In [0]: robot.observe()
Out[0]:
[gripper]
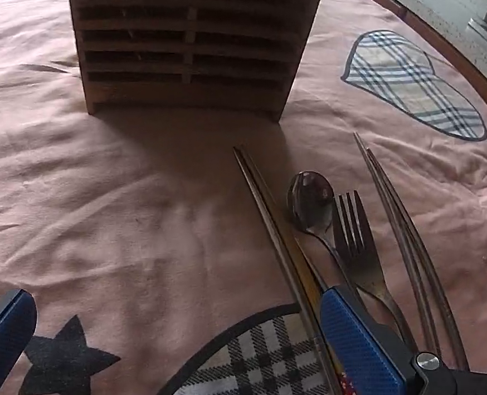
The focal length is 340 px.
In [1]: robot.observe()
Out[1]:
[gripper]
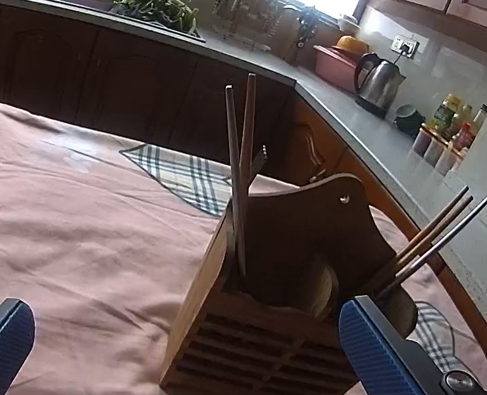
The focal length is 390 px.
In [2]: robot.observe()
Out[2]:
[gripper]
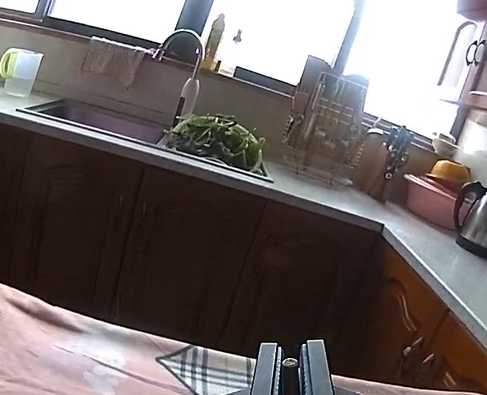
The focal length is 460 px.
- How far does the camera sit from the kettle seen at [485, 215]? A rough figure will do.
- 136 cm
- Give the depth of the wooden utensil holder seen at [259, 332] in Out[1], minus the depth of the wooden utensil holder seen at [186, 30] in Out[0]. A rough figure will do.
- 6 cm
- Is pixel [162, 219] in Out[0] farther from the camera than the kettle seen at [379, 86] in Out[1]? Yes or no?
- no
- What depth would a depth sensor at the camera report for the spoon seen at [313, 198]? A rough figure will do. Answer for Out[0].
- 20 cm
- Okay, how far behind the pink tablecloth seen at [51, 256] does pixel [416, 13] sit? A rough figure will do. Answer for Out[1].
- 111 cm
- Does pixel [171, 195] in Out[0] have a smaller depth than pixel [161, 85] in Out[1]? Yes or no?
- yes
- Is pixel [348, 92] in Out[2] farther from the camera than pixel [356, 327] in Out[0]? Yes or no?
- yes
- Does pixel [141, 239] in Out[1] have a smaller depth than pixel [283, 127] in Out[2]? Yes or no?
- yes
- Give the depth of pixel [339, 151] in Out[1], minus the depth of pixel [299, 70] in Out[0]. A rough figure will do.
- 76 cm
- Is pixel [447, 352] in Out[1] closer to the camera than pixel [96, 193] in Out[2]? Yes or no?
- yes
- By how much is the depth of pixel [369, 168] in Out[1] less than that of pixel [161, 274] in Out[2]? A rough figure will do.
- 43 cm
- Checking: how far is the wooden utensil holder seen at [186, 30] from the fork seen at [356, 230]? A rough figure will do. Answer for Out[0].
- 15 cm
